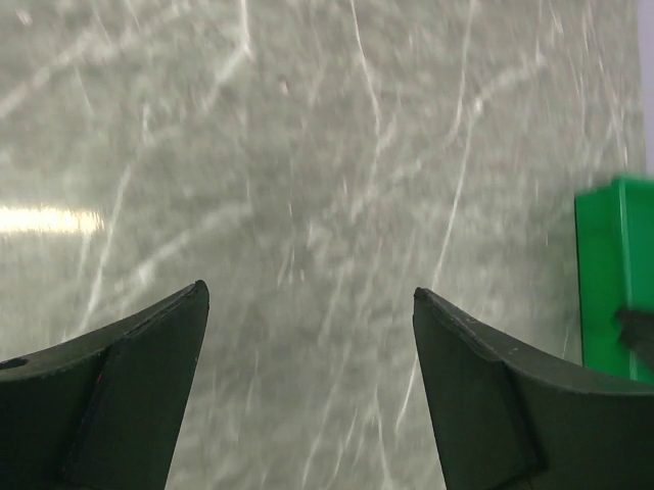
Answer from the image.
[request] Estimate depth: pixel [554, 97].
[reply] 20.1 inches
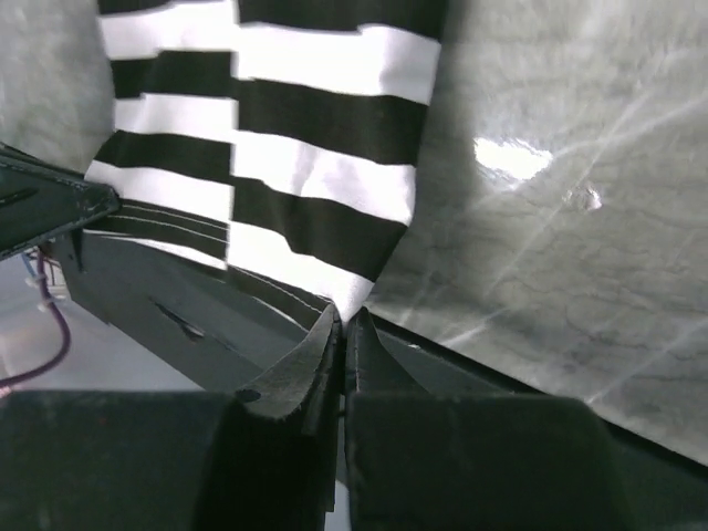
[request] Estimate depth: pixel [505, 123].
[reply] 5.3 inches
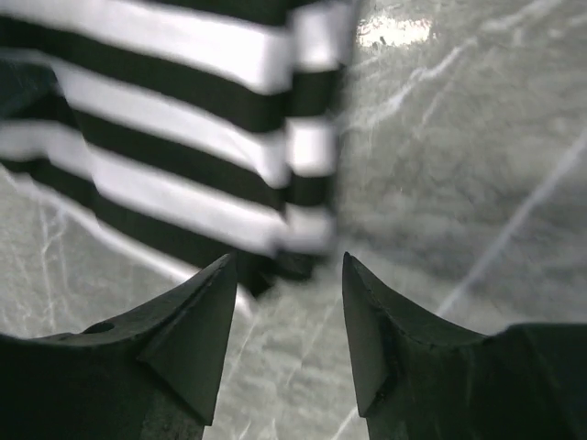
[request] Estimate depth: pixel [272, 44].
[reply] 5.2 inches
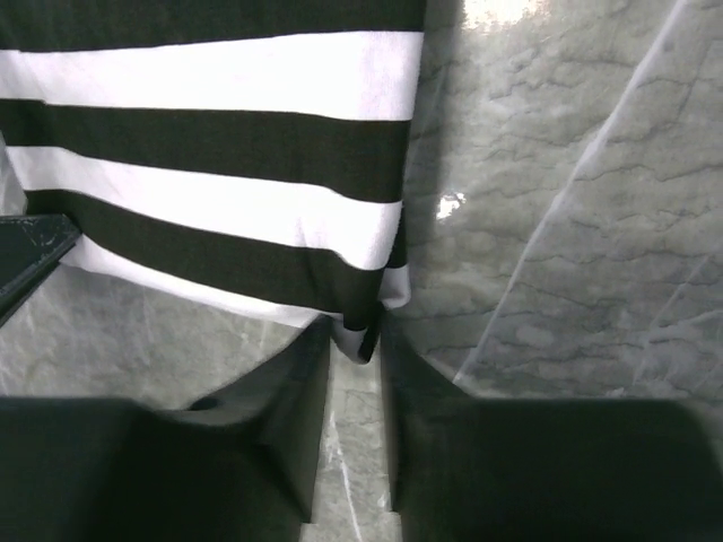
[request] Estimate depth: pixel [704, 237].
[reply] 3.8 inches
